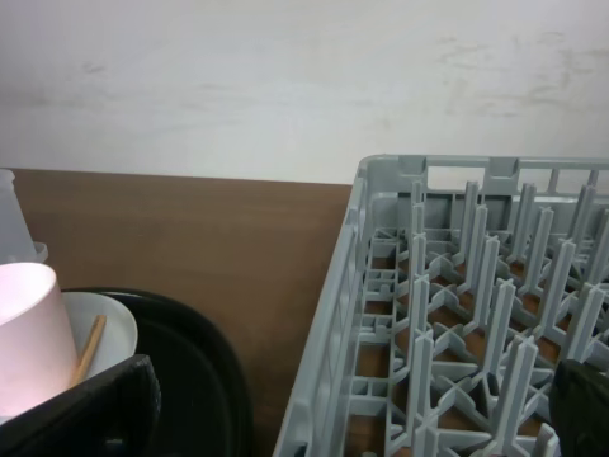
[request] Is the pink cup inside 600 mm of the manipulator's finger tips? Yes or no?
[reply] Yes
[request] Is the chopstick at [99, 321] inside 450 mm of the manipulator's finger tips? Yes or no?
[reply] Yes
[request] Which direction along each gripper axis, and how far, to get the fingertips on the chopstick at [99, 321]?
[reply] Left: 215 mm, then down: 146 mm, then forward: 208 mm
